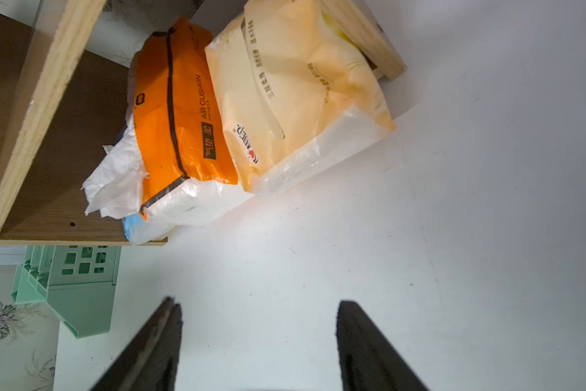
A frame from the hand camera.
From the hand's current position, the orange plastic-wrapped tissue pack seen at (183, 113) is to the left.
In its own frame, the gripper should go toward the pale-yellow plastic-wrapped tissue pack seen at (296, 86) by 2 cm to the right and 5 cm up.
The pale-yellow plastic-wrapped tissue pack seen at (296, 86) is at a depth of 15 cm.
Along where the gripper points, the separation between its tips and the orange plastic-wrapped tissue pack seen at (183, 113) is 12 cm.
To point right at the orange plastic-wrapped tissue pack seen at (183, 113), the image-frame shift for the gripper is up.
